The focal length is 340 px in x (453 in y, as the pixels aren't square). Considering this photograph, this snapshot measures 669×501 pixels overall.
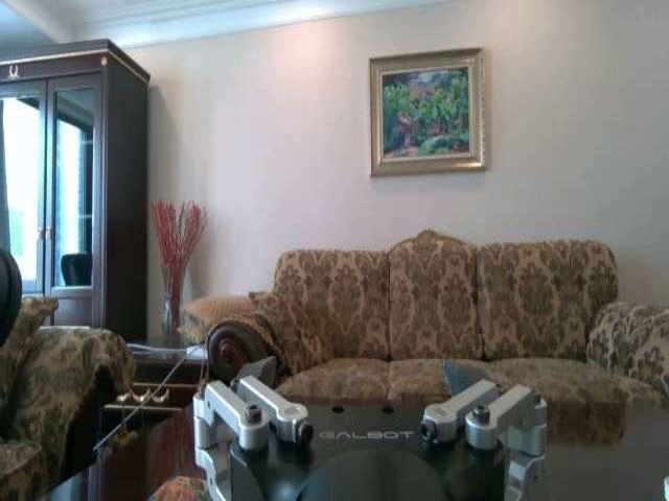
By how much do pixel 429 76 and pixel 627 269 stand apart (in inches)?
62.99

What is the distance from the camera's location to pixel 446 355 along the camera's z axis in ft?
6.335

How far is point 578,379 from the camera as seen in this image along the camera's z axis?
1.406 meters

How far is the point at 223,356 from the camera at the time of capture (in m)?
1.576

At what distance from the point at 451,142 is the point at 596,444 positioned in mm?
1884

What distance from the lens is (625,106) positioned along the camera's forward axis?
7.215 feet

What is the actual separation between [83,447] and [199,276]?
1554 millimetres

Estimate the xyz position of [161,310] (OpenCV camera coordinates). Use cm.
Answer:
(-138.6, 32.1, 265.2)

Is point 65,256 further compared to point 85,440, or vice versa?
point 65,256

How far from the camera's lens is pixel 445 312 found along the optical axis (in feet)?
6.532

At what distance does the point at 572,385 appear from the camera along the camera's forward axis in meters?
1.367

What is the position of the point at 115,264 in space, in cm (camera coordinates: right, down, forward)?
(-155.7, 4.4, 235.7)

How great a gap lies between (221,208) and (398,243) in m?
1.364

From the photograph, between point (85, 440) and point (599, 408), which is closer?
point (599, 408)

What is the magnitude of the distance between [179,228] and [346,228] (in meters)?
1.250

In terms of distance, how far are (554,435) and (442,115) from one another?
1927mm

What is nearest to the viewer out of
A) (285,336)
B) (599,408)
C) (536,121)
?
(599,408)

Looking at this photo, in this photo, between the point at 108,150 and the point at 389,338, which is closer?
the point at 389,338

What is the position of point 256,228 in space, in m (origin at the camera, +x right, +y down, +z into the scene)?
(-0.609, -0.159, 2.542)

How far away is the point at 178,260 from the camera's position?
2453mm

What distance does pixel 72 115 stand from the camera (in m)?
2.374

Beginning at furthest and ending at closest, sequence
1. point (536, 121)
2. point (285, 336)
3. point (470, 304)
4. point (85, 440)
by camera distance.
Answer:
point (536, 121) > point (470, 304) > point (285, 336) > point (85, 440)

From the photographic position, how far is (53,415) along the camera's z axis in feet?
3.429
